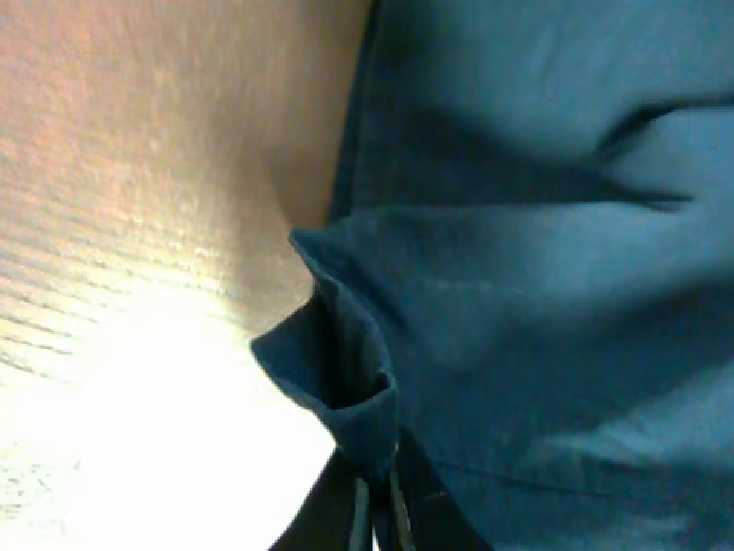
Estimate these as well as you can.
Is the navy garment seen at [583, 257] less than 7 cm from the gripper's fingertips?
No
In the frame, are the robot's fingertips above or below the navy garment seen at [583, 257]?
Below
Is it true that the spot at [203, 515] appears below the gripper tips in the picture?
Yes
